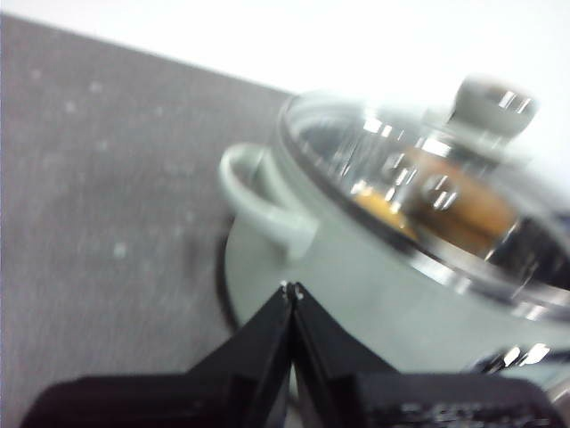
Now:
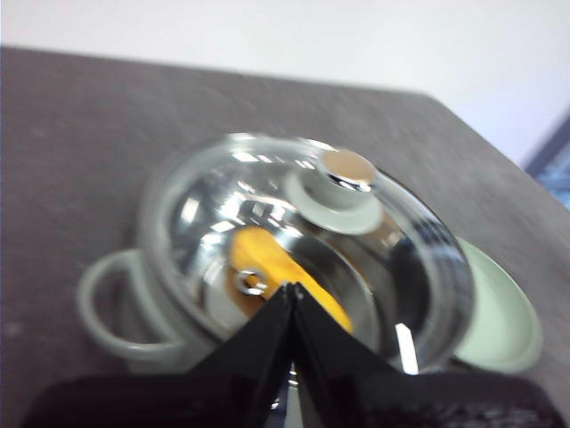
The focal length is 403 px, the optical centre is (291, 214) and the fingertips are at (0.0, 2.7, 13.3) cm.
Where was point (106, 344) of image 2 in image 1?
[245, 207]
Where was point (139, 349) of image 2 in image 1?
[275, 219]
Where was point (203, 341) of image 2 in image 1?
[344, 223]
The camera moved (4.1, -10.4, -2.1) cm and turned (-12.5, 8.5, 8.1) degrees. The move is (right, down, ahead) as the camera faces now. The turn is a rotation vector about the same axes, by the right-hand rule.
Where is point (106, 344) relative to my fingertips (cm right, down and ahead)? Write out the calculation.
In image 1: (245, 207)
Lens distortion: small
With the camera's turn undone = (245, 207) rotated by (12.5, -8.5, -8.1) degrees = (174, 127)
Disparity in y = 127 - 344 = -217 px
Pixels from centre = 127 - 214 = -87 px
Depth = (focal length * move down - pixels from centre * move ahead) / disparity = (403 * (-10.4) - (-87) * (-2.1)) / (-217) = (-4191.2 - 182.7) / (-217) = -4373.9 / (-217) = 20.2 cm
Right of the camera = (x - centre x) * depth / focal length = (106 - 291) * 20.2 / 403 = -9.3 cm
Down from the camera = (y - centre y) * depth / focal length = (344 - 214) * 20.2 / 403 = 6.5 cm
From the fingertips = (right, down, depth) - fingertips = (-9.3, 6.5, 20.2) - (0.0, 2.7, 13.3) = (-9.3, 3.8, 6.9) cm
Would the fingertips close on that exact spot? no
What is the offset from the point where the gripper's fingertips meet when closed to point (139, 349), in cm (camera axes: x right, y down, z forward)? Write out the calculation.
In image 1: (275, 219)
Lens distortion: small
With the camera's turn undone = (275, 219) rotated by (12.5, -8.5, -8.1) degrees = (208, 136)
Disparity in y = 136 - 349 = -213 px
Pixels from centre = 136 - 214 = -78 px
Depth = (focal length * move down - pixels from centre * move ahead) / disparity = (403 * (-10.4) - (-78) * (-2.1)) / (-213) = (-4191.2 - 163.8) / (-213) = -4355 / (-213) = 20.4 cm
Right of the camera = (x - centre x) * depth / focal length = (139 - 291) * 20.4 / 403 = -7.7 cm
Down from the camera = (y - centre y) * depth / focal length = (349 - 214) * 20.4 / 403 = 6.8 cm
From the fingertips = (right, down, depth) - fingertips = (-7.7, 6.8, 20.4) - (0.0, 2.7, 13.3) = (-7.7, 4.1, 7.1) cm
Would the fingertips close on that exact spot? no
